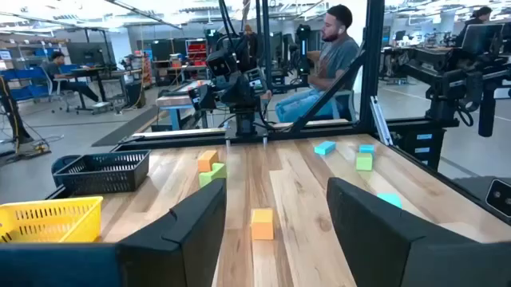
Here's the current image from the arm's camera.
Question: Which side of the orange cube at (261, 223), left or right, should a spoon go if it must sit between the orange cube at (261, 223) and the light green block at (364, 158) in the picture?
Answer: right

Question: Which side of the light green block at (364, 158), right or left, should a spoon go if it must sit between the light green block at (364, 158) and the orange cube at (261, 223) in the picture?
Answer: left

